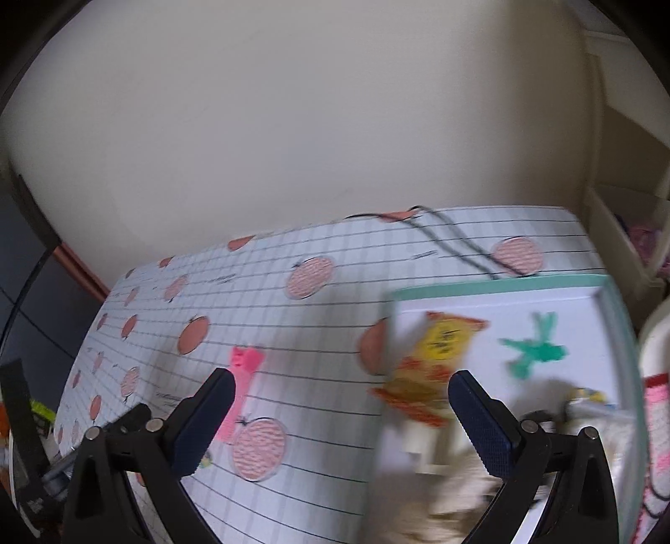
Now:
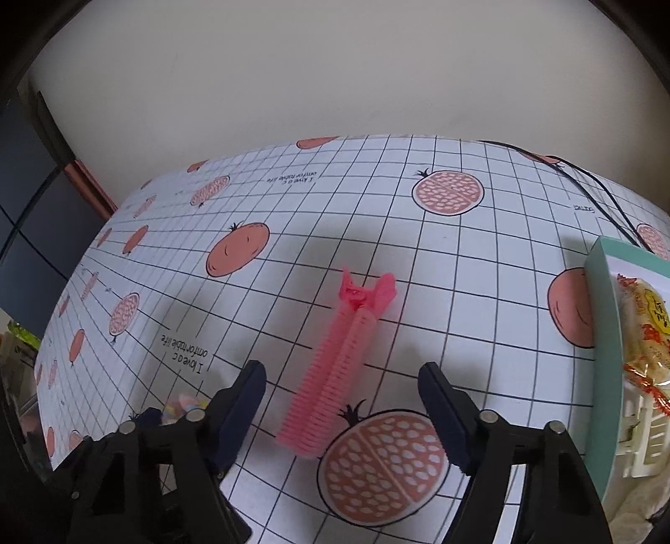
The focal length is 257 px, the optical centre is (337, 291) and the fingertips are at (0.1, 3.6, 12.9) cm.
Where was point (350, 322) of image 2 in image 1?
[234, 375]
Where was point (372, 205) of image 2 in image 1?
[262, 298]
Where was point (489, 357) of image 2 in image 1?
[309, 387]
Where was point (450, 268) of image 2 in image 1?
[296, 335]
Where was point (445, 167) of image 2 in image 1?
[313, 254]
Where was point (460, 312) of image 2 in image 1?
[297, 363]
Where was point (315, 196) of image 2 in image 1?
[234, 294]
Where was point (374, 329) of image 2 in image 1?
[248, 377]
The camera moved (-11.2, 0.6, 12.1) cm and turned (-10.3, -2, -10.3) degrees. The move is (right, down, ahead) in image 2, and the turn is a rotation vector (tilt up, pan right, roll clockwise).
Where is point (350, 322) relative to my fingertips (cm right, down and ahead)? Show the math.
In image 1: (234, 375)
Lens distortion: too large to triangulate
Estimated depth ~ 13.0 cm
Right of the camera = (x - centre x) * depth / focal length = (350 - 337) * 13.0 / 257 = 0.7 cm
Down from the camera = (y - centre y) * depth / focal length = (322 - 291) * 13.0 / 257 = 1.6 cm
Offset = (right, down, depth) - fingertips = (0.7, 1.6, 13.0) - (0.1, 3.6, 12.9) = (0.6, -2.0, 0.1) cm
Between the fingers? no
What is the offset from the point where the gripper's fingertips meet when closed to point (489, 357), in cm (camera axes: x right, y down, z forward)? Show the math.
In image 1: (309, 387)
Lens distortion: too large to triangulate
Estimated depth ~ 11.8 cm
Right of the camera ~ 8.2 cm
Down from the camera ~ 3.6 cm
Offset = (right, down, depth) - fingertips = (8.2, 3.6, 11.8) - (0.1, 3.6, 12.9) = (8.1, 0.0, -1.1) cm
Between the fingers? no
